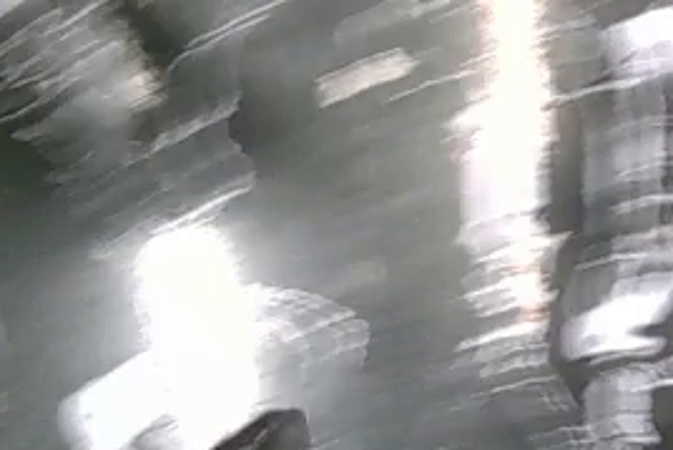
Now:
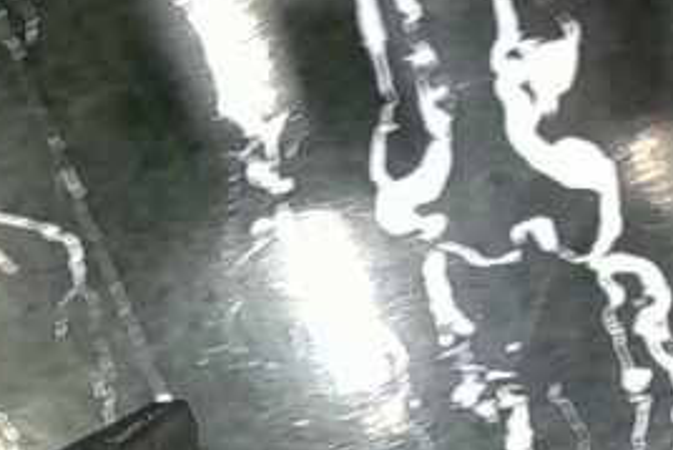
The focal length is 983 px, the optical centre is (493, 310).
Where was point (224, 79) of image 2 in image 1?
[513, 198]
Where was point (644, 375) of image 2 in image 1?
out of view
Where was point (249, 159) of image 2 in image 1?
[513, 272]
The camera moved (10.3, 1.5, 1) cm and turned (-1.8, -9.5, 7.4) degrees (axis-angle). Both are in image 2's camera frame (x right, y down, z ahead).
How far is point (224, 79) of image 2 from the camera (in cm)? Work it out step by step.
In image 1: (513, 198)
Lens distortion: small
Corrected for the turn = (513, 198) rotated by (1.8, 9.5, -7.4) degrees = (661, 152)
Shift in x = 661 - 224 = 437 px
Pixels from centre = 661 - 493 = 168 px
Depth = (focal length * move right - pixels from centre * move ahead) / shift = (983 * 10.3 - 168 * 1) / 437 = (10124.9 - 168) / 437 = 9956.9 / 437 = 22.8 cm
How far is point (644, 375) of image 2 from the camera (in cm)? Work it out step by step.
In image 1: out of view, so can't triangulate
Estimated depth: about 29.6 cm
